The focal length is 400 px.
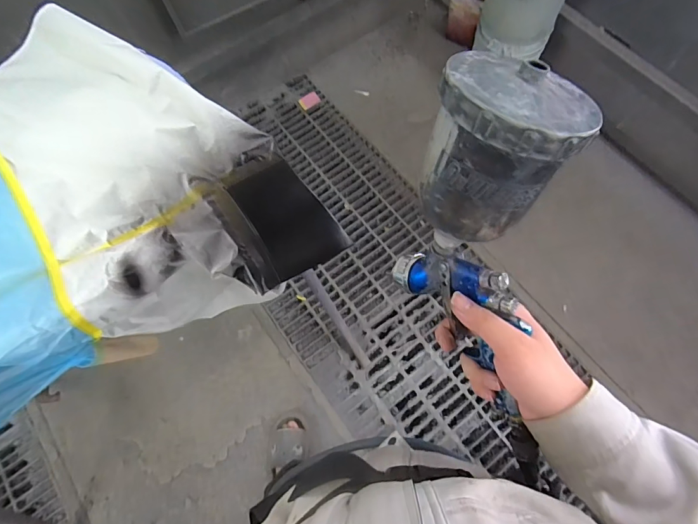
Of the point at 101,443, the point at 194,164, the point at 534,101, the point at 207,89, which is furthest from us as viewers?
the point at 207,89

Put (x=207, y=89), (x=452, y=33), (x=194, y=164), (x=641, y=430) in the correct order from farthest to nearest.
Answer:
1. (x=452, y=33)
2. (x=207, y=89)
3. (x=194, y=164)
4. (x=641, y=430)

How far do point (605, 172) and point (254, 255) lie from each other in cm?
215.9

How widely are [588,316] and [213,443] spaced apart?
5.664 ft

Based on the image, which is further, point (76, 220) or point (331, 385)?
point (331, 385)

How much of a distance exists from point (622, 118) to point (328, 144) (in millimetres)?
1475

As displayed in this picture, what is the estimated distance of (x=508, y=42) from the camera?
157.8 centimetres

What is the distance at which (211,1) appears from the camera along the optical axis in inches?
56.63

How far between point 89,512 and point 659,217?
2.997m

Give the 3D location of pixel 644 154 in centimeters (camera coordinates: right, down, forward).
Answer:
(156.6, -56.8, 205.6)

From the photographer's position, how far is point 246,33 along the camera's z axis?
65.27 inches

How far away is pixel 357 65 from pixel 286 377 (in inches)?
62.93

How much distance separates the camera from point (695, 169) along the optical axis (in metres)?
1.917

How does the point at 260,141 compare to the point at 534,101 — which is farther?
the point at 260,141

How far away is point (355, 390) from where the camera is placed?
5.104 feet

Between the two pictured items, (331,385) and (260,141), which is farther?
(331,385)

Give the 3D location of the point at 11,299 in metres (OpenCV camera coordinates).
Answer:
(-0.454, 0.051, 0.572)

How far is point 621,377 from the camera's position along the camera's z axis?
5.343 feet

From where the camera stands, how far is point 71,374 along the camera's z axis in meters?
1.593

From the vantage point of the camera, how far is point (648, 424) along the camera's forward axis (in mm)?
334

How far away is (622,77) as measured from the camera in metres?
1.721

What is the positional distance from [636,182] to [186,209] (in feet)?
7.937

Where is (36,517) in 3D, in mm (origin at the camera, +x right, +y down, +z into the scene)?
(-1040, 854, 1415)
